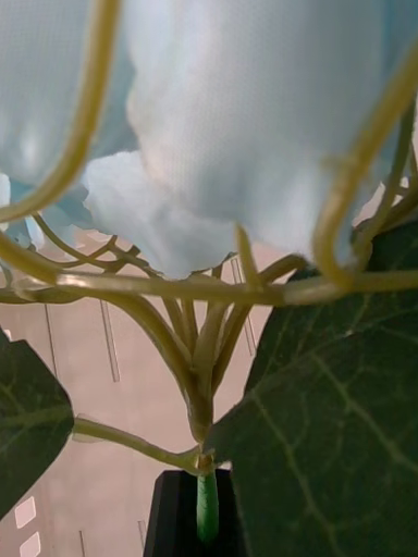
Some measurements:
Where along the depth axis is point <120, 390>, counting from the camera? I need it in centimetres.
33.4 cm
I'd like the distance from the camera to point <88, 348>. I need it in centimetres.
34.1 cm
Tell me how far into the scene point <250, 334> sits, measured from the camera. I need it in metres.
0.315 m
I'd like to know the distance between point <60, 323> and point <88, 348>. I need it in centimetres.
3.2 cm
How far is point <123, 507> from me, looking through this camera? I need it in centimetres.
32.6 cm
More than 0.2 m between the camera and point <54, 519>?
yes
